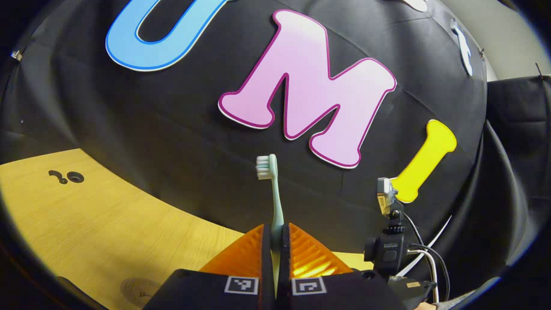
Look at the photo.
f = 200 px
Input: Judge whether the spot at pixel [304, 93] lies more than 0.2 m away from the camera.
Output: Yes.
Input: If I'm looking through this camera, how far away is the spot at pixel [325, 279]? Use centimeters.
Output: 6.5 cm.
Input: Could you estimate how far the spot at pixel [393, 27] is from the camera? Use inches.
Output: 13.2 in.
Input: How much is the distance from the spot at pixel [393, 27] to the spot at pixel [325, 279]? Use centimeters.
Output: 60.1 cm.
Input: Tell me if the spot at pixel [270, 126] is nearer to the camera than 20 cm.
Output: No.
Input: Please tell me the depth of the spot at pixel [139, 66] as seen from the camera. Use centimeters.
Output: 30.5 cm.
